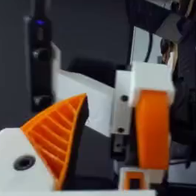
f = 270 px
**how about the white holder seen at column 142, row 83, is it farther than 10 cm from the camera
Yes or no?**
yes

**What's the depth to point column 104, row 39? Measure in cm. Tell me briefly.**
I'd say 317.5 cm.

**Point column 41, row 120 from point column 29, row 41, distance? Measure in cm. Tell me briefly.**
The distance is about 20.1 cm.

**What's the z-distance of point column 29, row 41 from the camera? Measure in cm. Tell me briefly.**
It's 33.5 cm away.

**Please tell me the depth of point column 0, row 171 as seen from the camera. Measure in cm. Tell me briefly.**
Approximately 12.2 cm.

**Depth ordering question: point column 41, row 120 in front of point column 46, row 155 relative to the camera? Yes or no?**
no

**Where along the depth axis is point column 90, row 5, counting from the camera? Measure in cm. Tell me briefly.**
348.6 cm or so.

